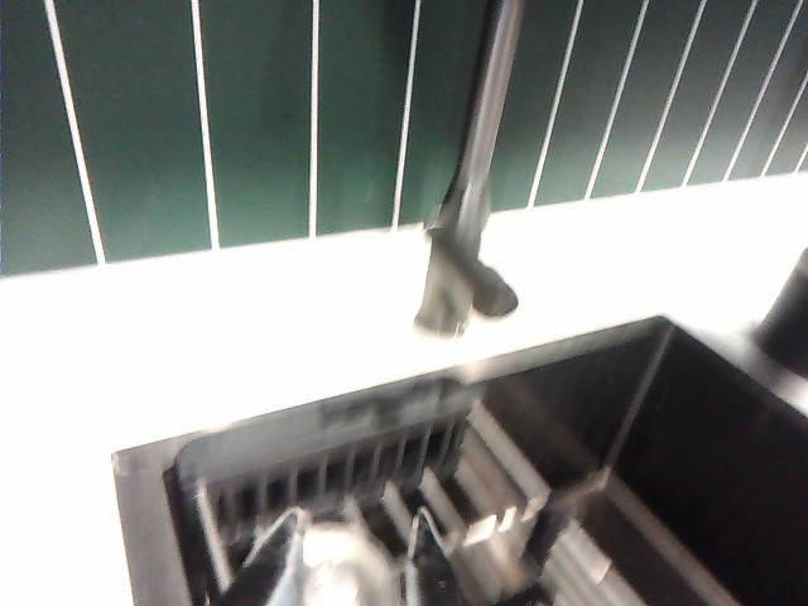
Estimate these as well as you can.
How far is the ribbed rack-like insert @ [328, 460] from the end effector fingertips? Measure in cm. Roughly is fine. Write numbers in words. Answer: thirty centimetres
